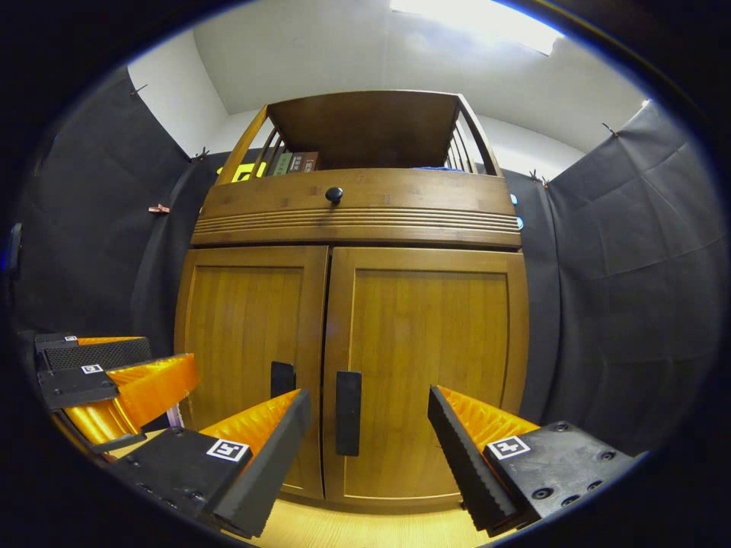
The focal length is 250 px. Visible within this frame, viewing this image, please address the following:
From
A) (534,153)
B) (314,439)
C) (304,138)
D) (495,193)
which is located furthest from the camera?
(534,153)

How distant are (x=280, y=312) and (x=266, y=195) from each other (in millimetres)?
227

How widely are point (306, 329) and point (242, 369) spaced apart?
0.407 feet

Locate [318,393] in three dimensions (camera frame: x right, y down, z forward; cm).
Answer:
(-6.2, 17.8, 28.1)

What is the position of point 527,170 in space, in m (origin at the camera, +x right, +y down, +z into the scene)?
(0.920, -0.677, 1.054)

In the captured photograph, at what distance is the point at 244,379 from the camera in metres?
0.291

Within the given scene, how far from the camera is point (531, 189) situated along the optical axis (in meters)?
0.981

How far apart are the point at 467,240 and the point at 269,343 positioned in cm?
31.8

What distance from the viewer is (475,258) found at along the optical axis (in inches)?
12.10

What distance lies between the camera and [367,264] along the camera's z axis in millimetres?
320

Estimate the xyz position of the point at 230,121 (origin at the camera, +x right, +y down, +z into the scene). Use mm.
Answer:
(-1089, -1408, 1375)

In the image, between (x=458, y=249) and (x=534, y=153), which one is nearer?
(x=458, y=249)

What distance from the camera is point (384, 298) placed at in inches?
12.14

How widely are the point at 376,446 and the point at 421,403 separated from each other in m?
0.099

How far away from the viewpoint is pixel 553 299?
2.733 feet

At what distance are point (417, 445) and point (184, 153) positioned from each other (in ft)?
4.916

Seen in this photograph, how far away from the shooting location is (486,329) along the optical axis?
283 millimetres

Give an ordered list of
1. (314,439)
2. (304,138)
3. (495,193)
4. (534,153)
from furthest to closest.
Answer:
(534,153), (304,138), (495,193), (314,439)

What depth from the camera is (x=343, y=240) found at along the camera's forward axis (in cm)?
33.4

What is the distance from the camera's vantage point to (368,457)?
251 millimetres

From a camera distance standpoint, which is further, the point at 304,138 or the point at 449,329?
the point at 304,138

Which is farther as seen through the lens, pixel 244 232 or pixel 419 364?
pixel 244 232

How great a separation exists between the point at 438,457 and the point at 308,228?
1.395 feet
